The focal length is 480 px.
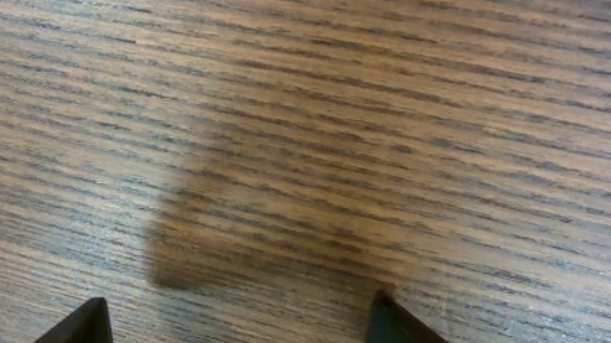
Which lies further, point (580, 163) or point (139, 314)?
point (139, 314)

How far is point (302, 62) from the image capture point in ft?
0.263

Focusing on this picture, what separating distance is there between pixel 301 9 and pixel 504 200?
0.048 m

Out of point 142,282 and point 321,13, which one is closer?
point 321,13

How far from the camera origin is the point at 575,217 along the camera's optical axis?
8.7cm

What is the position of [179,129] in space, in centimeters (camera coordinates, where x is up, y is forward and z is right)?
(0.8, 8.8, -2.4)

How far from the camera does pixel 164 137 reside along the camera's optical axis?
3.49 inches

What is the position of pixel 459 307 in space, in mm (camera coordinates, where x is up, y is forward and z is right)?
(-26, 97, 29)

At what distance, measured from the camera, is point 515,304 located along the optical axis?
0.312 feet

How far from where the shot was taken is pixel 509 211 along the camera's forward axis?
8.7 centimetres

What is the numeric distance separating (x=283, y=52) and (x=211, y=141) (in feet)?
0.071

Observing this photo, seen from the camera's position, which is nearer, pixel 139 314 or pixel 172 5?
pixel 172 5

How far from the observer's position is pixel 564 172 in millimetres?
83

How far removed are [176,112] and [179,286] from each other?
4.0cm

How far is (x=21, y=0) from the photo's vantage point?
0.264 feet

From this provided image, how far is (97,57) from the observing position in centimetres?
8.4

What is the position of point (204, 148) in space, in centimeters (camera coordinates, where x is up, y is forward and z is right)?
(0.4, 8.9, -1.9)

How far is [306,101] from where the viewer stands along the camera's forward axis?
3.28 inches

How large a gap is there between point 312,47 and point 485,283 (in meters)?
0.054
